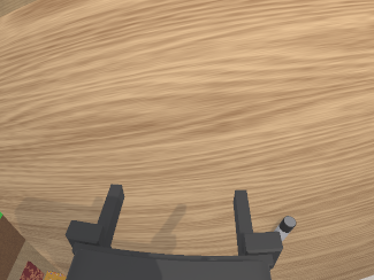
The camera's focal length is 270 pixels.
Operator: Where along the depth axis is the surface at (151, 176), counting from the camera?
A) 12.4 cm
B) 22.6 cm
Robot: B
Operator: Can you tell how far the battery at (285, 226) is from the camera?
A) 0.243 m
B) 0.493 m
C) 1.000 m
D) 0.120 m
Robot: A
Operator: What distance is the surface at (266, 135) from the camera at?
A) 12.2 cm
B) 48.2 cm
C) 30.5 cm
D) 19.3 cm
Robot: D
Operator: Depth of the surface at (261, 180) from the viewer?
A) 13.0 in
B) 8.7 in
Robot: B
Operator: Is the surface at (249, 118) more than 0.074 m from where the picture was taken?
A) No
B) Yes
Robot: B
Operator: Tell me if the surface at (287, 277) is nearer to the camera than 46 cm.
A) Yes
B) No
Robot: A
